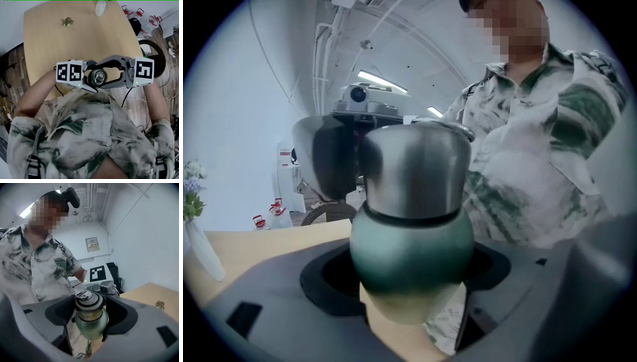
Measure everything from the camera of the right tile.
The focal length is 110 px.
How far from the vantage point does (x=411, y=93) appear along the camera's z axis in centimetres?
350.8

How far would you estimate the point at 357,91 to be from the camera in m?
0.091

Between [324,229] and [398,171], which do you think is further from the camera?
[324,229]

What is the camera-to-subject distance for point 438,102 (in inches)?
150.06

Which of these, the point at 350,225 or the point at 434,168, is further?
the point at 350,225

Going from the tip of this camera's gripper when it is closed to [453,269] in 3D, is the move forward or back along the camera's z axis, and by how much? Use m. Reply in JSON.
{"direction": "back", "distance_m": 0.047}

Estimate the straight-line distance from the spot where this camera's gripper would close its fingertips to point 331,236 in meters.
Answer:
0.515

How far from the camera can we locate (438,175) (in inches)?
2.44

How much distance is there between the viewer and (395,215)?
0.215 feet

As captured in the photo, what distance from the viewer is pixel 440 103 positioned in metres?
3.871

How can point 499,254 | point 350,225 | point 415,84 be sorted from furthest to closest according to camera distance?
1. point 415,84
2. point 350,225
3. point 499,254

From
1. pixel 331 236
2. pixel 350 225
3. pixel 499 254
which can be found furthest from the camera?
pixel 350 225

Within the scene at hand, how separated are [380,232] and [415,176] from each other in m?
0.042

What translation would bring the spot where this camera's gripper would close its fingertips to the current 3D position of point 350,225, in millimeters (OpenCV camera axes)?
(-330, 175, 412)

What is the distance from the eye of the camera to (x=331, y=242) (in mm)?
78

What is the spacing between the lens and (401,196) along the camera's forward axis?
6.3 cm

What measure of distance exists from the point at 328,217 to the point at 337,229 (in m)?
0.603

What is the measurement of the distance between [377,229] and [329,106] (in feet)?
19.240

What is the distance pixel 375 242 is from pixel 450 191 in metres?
0.060

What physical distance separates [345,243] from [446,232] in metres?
0.086

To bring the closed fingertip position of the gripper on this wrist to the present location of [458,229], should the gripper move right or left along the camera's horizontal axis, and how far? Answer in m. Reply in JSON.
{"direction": "right", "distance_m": 0.027}

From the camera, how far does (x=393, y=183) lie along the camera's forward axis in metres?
0.063

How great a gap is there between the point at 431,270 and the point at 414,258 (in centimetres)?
1.6

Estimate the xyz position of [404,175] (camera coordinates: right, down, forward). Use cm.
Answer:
(-0.3, -0.5, 6.1)

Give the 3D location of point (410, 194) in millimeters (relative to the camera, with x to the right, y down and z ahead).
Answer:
(0, 6, 62)

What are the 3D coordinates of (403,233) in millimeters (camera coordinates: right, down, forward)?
(-4, 30, 61)

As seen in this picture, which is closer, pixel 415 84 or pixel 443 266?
pixel 443 266
